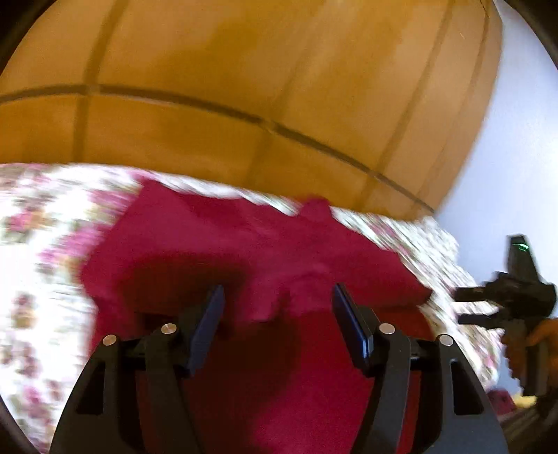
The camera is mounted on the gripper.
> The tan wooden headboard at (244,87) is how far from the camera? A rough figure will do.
Approximately 337 millimeters
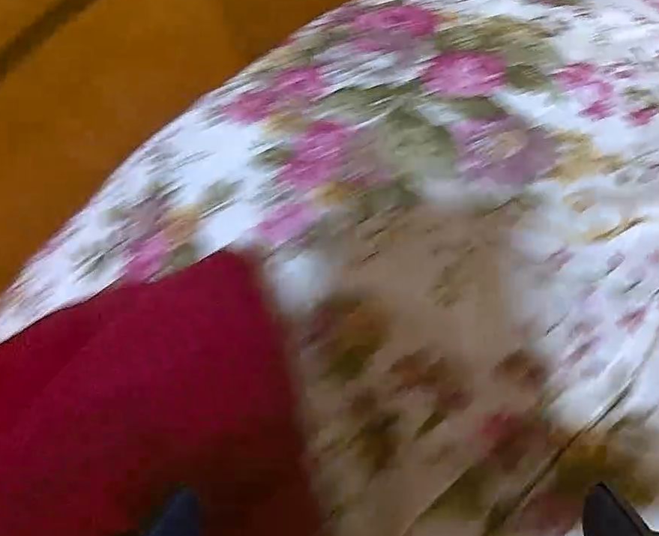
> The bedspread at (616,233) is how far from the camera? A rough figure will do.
Approximately 162 millimeters
